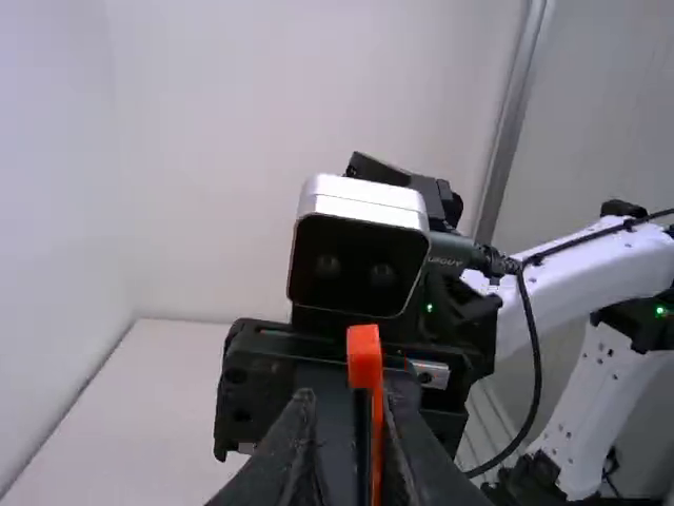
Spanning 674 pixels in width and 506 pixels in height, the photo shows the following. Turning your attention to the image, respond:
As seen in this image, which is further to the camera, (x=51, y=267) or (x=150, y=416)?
(x=150, y=416)

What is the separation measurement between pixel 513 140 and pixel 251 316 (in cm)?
72.1

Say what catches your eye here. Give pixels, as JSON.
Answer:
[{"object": "tie", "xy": [364, 365]}]

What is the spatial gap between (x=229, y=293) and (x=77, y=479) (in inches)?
18.75

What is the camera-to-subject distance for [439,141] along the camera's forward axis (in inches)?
34.76

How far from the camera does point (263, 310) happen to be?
3.331 ft

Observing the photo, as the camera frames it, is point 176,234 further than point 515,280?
Yes

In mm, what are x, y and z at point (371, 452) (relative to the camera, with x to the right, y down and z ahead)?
(4, 30, 63)

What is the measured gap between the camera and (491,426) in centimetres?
74.0

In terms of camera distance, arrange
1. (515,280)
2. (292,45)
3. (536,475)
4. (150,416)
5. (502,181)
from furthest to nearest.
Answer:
(502,181)
(292,45)
(150,416)
(536,475)
(515,280)

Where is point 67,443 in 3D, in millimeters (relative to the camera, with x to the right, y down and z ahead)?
(-442, 296, 647)

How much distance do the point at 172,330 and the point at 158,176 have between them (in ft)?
1.159

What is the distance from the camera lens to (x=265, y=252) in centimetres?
95.8

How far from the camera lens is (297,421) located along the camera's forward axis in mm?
72

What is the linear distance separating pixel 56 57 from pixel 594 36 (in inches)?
34.74

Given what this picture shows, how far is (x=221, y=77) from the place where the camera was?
0.808 metres

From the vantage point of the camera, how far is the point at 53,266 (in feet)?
2.179

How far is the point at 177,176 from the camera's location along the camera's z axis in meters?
0.878
